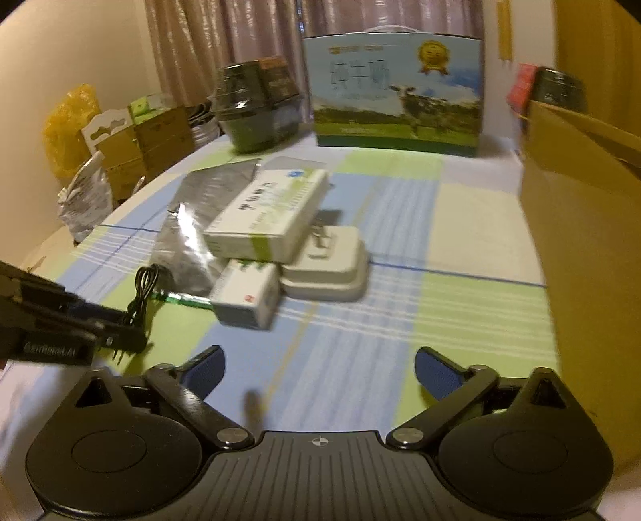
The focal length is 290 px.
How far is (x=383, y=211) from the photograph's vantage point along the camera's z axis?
306 millimetres

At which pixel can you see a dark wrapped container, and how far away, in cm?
[257,108], 43.5 cm

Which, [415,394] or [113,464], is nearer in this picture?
[113,464]

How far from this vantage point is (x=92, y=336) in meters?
0.134

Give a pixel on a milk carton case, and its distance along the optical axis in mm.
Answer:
[397,92], 378 mm

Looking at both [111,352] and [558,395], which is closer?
[558,395]

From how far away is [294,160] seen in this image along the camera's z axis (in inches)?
17.32

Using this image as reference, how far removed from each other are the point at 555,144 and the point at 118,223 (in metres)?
0.549

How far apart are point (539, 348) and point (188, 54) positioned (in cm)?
196.4

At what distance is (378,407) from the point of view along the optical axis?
15.5 centimetres

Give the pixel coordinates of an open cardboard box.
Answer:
[581, 249]

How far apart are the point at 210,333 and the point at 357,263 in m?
0.120

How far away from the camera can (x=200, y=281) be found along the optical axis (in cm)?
24.0

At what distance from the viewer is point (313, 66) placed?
1.270 ft

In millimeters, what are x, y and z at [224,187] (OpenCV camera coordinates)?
(-94, -90, 281)

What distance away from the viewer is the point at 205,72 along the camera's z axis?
4.322 ft

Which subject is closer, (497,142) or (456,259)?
(456,259)

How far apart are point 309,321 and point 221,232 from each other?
0.094m

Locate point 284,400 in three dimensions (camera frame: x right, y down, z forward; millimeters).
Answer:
(-20, 72, 165)

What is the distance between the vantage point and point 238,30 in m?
1.093
